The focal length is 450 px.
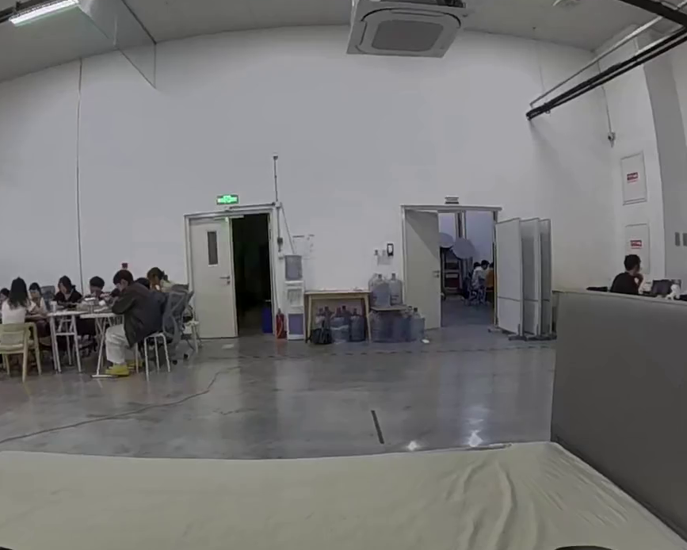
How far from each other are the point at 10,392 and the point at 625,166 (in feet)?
32.321

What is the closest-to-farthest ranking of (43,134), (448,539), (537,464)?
1. (448,539)
2. (537,464)
3. (43,134)

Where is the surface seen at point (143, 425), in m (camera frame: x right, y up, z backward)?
(-1.462, -1.079, -2.937)

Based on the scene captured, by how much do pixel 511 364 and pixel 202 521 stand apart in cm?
461.5

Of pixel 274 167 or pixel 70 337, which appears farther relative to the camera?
pixel 274 167

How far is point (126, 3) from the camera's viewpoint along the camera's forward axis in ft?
17.913

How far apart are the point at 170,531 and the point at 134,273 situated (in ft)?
22.487

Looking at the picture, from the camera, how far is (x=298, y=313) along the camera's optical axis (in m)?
6.981

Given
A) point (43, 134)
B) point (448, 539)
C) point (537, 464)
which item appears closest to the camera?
point (448, 539)

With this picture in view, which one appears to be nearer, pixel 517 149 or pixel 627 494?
pixel 627 494

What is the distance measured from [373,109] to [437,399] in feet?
17.248

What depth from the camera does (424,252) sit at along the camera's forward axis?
290.45 inches

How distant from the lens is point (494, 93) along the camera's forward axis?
7434mm

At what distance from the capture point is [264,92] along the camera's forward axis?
7089 millimetres

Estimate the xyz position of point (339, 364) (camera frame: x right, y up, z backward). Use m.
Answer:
(-0.037, -1.013, -5.031)

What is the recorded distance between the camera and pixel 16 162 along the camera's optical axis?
21.779 ft

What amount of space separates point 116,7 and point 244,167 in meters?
3.234

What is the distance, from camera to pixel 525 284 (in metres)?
6.505

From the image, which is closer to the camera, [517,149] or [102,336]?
[102,336]

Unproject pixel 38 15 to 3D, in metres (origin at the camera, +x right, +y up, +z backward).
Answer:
(-4.196, 4.020, -4.906)

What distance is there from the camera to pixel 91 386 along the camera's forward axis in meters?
4.072

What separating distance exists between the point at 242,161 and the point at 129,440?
17.538ft

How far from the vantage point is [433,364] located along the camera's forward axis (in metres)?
5.064
